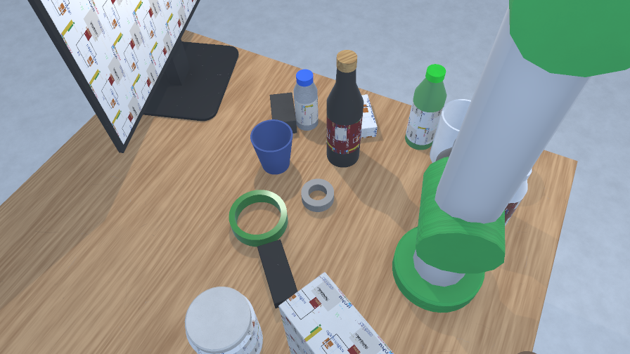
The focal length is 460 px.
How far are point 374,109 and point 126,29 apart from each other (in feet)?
1.53

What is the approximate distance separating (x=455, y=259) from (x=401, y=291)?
160 millimetres

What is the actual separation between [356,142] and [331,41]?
1.52m

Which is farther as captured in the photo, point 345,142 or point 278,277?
point 345,142

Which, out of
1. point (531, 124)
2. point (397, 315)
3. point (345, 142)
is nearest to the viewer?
point (531, 124)

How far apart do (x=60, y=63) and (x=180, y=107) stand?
1.58 meters

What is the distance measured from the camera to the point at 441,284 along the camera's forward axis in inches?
26.31

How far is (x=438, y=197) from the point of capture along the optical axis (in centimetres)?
54.5

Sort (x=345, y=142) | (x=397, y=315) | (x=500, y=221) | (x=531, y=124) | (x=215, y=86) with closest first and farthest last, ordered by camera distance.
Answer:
(x=531, y=124)
(x=500, y=221)
(x=397, y=315)
(x=345, y=142)
(x=215, y=86)

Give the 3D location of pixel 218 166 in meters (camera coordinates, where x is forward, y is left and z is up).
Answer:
(0.852, 0.177, 0.020)

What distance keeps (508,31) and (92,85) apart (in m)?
0.54

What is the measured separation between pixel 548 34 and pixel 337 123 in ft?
1.53

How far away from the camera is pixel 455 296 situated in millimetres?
664

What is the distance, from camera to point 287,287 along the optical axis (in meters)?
0.69

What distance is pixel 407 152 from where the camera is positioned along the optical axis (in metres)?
0.86

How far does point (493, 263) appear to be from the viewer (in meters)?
0.55

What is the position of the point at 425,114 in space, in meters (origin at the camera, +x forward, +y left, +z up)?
(0.786, -0.186, 0.105)

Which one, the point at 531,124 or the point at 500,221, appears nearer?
the point at 531,124

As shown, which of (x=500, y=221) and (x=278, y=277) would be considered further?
(x=278, y=277)

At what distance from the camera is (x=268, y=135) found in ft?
2.72

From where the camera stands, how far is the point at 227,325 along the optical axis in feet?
1.87

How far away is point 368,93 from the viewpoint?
3.117 feet

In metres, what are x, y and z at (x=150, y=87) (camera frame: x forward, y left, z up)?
(0.807, 0.286, 0.156)
